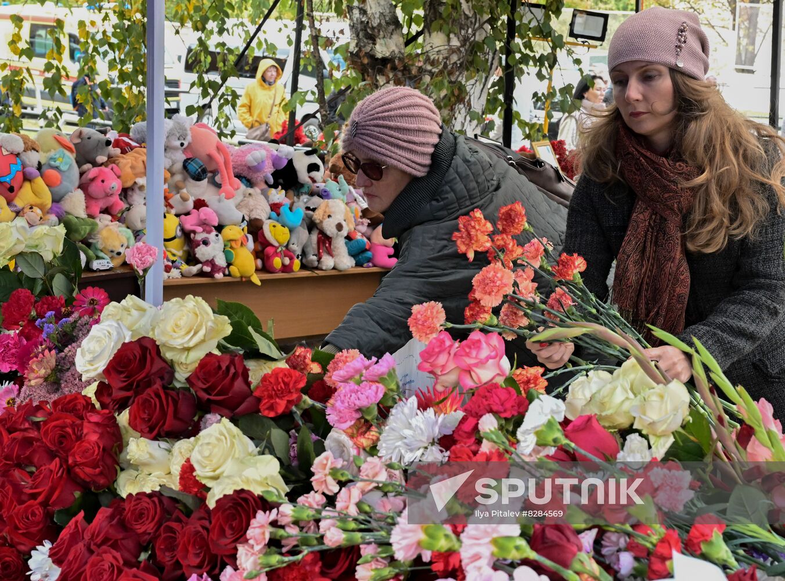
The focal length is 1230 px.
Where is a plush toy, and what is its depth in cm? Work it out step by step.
Pixel: (213, 156)
Edges: (193, 125), (234, 196)
Span in the image = sqrt((234 - 193)^2 + (196 - 125)^2) = 82 px
Real span: about 31.3 cm
Distance from the camera = focal length * real span / span in the image = 1230 * 31.3 / 82 = 469.5 cm
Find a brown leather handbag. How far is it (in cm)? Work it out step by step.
Pixel: (532, 171)
Edges: (466, 137), (571, 194)
Span in the image = sqrt((571 - 466)^2 + (194 - 137)^2) = 119 px
Real span: about 33.2 cm
Distance from the camera = focal length * real span / span in the image = 1230 * 33.2 / 119 = 343.2 cm
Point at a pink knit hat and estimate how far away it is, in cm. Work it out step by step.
Pixel: (662, 42)
Edges: (613, 36), (708, 46)
Span in the image = sqrt((708 - 613)^2 + (46 - 36)^2) = 96 px
Real span: about 18.4 cm
Distance from the camera = focal length * real span / span in the image = 1230 * 18.4 / 96 = 235.8 cm
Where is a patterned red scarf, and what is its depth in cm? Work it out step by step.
Pixel: (654, 239)
Edges: (626, 127), (655, 344)
Span in the image = sqrt((655 - 626)^2 + (344 - 127)^2) = 219 px
Real span: about 43.4 cm
Distance from the camera = focal length * real span / span in the image = 1230 * 43.4 / 219 = 243.8 cm
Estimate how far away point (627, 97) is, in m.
2.394
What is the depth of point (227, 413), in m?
1.843
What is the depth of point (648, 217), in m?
2.455
